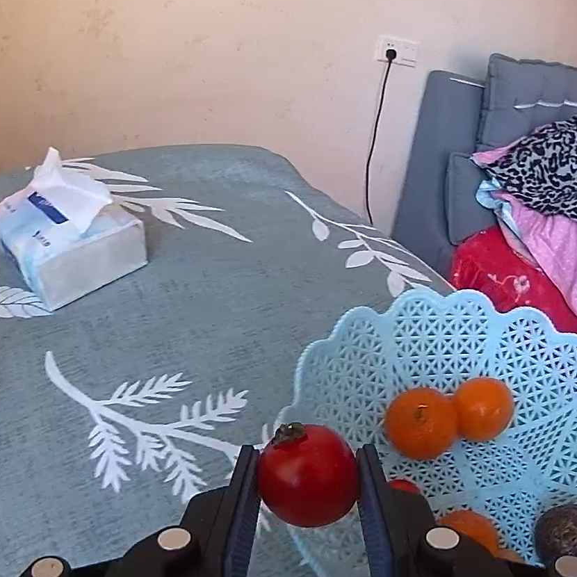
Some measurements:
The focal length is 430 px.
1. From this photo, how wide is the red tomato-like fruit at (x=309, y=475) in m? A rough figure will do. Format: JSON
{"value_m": 0.03}
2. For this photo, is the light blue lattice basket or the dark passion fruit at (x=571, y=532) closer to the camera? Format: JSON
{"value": "dark passion fruit"}
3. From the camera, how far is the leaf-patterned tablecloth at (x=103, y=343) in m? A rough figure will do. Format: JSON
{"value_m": 0.25}
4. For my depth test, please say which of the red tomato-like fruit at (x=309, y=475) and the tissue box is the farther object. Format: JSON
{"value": "tissue box"}
